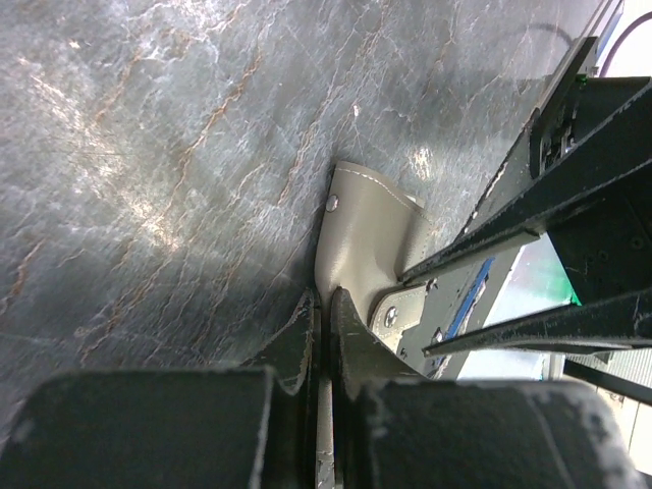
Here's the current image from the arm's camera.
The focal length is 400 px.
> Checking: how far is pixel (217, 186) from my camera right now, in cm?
11.1cm or so.
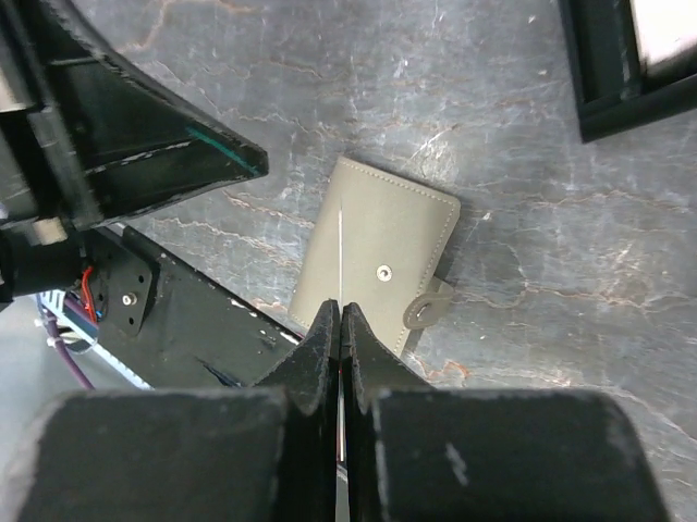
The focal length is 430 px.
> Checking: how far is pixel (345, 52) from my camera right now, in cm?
24.7cm or so.
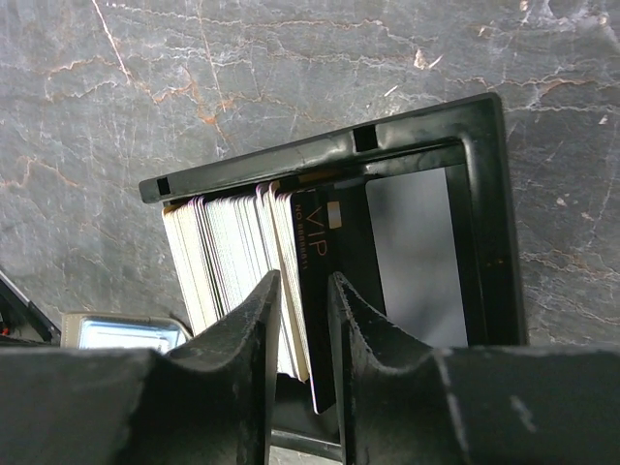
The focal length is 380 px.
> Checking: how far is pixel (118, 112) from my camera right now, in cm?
27.8cm or so.
